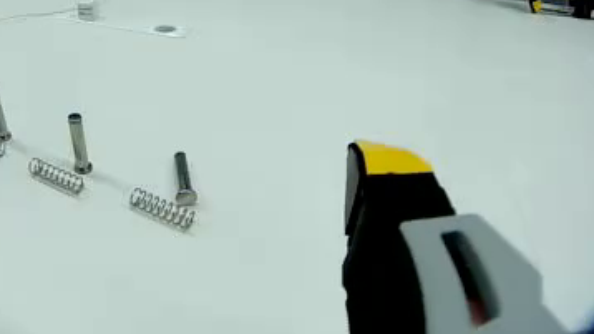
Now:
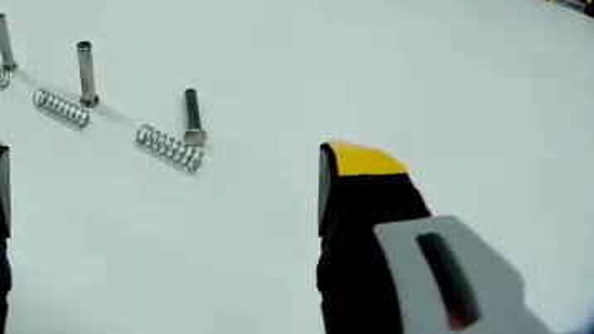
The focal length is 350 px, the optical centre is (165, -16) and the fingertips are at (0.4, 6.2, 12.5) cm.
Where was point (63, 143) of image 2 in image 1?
[59, 210]
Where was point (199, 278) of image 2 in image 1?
[198, 325]
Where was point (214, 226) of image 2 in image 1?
[210, 278]
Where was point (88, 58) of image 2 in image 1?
[80, 130]
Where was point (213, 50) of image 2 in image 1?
[200, 111]
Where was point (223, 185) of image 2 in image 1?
[217, 241]
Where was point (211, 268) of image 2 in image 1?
[209, 316]
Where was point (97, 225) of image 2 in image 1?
[95, 283]
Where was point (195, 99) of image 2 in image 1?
[184, 161]
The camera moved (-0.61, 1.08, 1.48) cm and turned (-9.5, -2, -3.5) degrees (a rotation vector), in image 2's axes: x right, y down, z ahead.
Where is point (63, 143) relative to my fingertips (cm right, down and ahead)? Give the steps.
Match in image 1: (59, 210)
Lens distortion: too large to triangulate
Depth by eye ≈ 23.5 cm
Right of the camera ≈ -7.6 cm
Down from the camera ≈ 11.8 cm
Offset = (right, down, depth) - fingertips = (-7.6, 11.8, 23.5) - (0.4, 6.2, 12.5) = (-8.0, 5.6, 11.0) cm
Is that point where the fingertips would close? no
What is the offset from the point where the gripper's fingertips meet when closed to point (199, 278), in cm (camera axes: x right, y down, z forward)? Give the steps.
Match in image 1: (198, 325)
Lens distortion: too large to triangulate
Depth by eye ≈ 14.0 cm
Right of the camera ≈ 1.9 cm
Down from the camera ≈ 15.9 cm
Offset = (right, down, depth) - fingertips = (1.9, 15.9, 14.0) - (0.4, 6.2, 12.5) = (1.5, 9.7, 1.5) cm
Is that point where the fingertips would close? no
